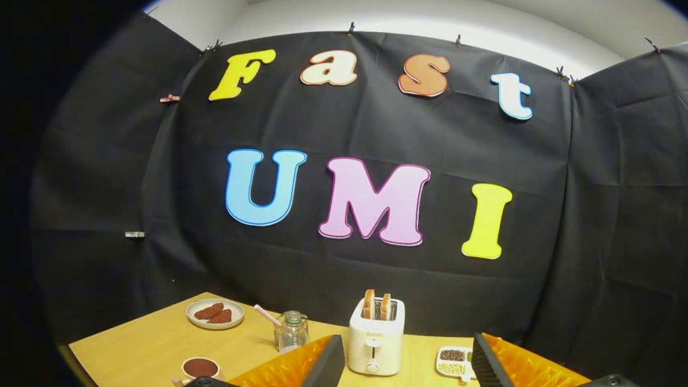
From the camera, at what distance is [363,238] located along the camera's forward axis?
0.868 m

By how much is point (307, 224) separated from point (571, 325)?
3.473ft

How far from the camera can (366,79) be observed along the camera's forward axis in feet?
3.124

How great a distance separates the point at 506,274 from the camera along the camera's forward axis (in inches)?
30.23

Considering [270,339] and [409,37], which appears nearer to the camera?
[270,339]

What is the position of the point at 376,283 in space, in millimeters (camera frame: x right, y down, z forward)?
(102, 350, 840)

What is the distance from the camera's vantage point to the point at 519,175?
81.2 centimetres

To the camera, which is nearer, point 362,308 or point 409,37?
point 362,308

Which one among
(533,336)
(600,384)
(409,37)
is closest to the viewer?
(600,384)

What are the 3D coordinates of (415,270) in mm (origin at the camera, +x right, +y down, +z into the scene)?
(233, 295, 824)

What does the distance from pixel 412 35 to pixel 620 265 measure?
1.325 meters

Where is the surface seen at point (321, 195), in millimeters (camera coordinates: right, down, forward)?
(-80, 6, 917)

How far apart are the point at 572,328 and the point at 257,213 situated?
1272 millimetres

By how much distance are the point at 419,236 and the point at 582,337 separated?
0.750 metres

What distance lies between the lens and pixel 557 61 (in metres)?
0.828

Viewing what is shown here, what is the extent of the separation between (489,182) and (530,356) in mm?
876

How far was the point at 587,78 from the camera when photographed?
69.4 centimetres

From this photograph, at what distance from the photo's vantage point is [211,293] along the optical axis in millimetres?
998

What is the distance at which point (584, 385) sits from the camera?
34 millimetres

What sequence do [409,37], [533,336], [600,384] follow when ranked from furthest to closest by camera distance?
[409,37], [533,336], [600,384]

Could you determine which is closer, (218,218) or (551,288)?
(551,288)

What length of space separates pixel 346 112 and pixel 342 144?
148 mm

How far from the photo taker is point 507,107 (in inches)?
33.43
